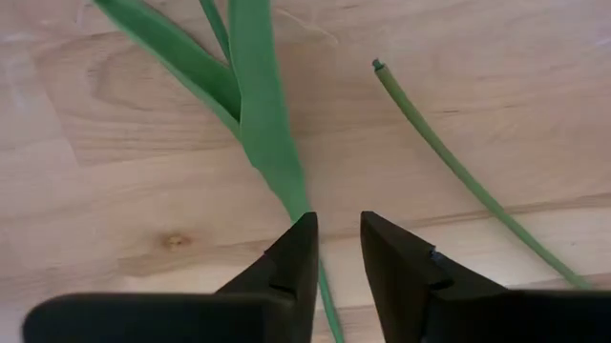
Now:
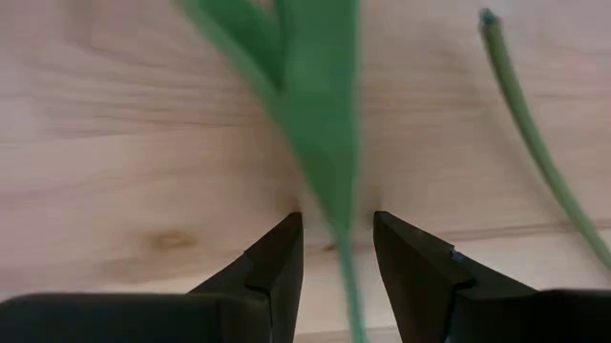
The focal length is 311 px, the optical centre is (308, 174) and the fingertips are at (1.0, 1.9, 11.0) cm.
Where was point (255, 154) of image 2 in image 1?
[233, 168]
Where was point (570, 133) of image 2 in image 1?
[472, 140]
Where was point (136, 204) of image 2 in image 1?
[145, 211]
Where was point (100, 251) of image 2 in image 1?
[117, 250]
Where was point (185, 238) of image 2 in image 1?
[185, 237]
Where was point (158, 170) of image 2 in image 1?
[161, 184]
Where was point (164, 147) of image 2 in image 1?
[164, 167]
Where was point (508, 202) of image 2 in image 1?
[432, 197]
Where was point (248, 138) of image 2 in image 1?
[226, 157]
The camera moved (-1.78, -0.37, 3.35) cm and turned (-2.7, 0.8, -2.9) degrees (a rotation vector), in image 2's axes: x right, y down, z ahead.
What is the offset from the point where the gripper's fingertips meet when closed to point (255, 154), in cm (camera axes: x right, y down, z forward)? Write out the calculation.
In image 1: (233, 168)
Lens distortion: small
With the camera's turn undone = (233, 168) rotated by (2.7, -0.8, 2.9) degrees = (229, 149)
Parallax in x = 229 − 255 = -26 px
Pixels from centre = 229 − 308 = -79 px
Depth = (focal length × move right − pixels from centre × move ahead) / parallax = (311 × (-1.78) − (-79) × 3.35) / (-26) = (-553.58 − (-264.65)) / (-26) = -288.93 / (-26) = 11.1 cm
Right of the camera = (x − centre x) × depth / focal length = (255 − 308) × 11.1 / 311 = -1.9 cm
Down from the camera = (y − centre y) × depth / focal length = (154 − 174) × 11.1 / 311 = -0.7 cm
From the fingertips = (right, down, depth) − fingertips = (-1.9, -0.7, 11.1) − (1.0, 1.9, 11.0) = (-2.9, -2.6, 0.1) cm
Between the fingers? no
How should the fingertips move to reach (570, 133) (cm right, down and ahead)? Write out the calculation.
In image 1: (472, 140)
Lens distortion: small
With the camera's turn undone = (472, 140) rotated by (2.7, -0.8, 2.9) degrees = (469, 134)
Parallax in x = 469 − 570 = -101 px
Pixels from centre = 469 − 308 = 161 px
Depth = (focal length × move right − pixels from centre × move ahead) / parallax = (311 × (-1.78) − 161 × 3.35) / (-101) = (-553.58 − 539.35) / (-101) = -1092.93 / (-101) = 10.8 cm
Right of the camera ≈ 9.3 cm
Down from the camera ≈ -1.5 cm
From the fingertips = (right, down, depth) − fingertips = (9.3, -1.5, 10.8) − (1.0, 1.9, 11.0) = (8.3, -3.4, -0.2) cm
Between the fingers? no
